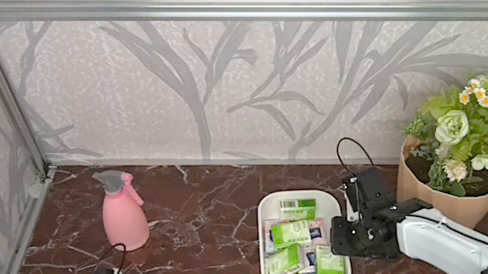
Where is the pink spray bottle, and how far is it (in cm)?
(123, 213), 100.7 cm
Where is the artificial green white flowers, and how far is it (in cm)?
(467, 130), 89.8 cm
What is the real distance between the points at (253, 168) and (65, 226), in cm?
42.5
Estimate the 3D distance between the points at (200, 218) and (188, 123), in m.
0.220
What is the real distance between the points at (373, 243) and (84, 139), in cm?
75.5
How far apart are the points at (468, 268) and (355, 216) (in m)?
0.252
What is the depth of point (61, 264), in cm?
105.7
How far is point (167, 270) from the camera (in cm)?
104.9
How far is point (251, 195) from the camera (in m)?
1.173
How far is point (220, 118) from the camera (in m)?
1.184
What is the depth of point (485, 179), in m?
0.952
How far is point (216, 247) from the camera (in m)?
1.085
